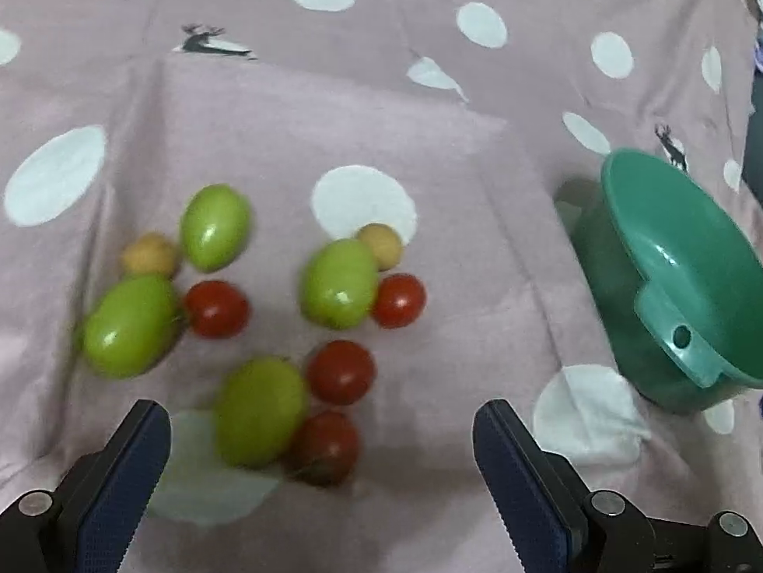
object width the dark red tomato at (218, 309) ... 2.9 centimeters.
depth order the fuzzy pink polka-dot cloth vs the dark red tomato at (218, 309) - farther ... The fuzzy pink polka-dot cloth.
